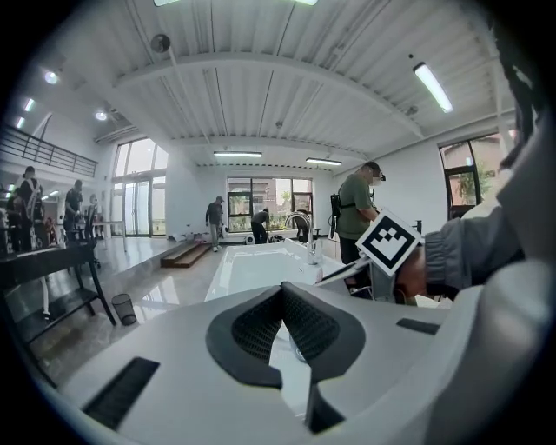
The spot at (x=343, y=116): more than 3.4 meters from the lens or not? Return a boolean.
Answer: false
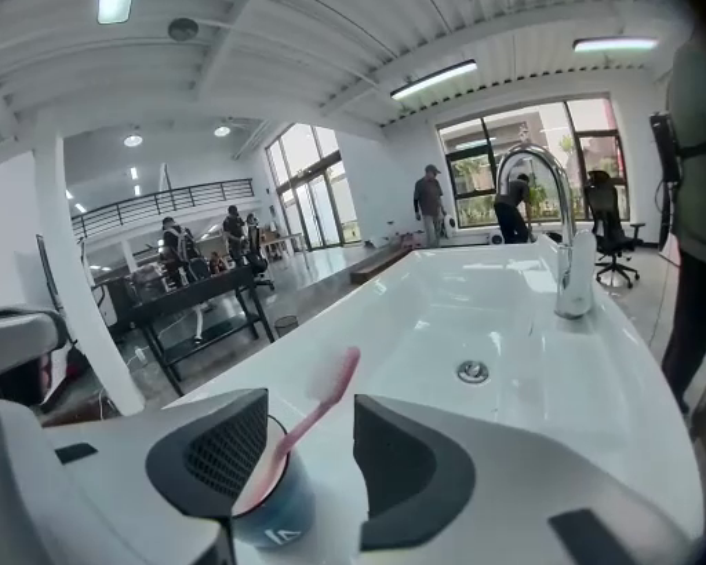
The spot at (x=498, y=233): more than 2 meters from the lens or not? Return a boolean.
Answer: true
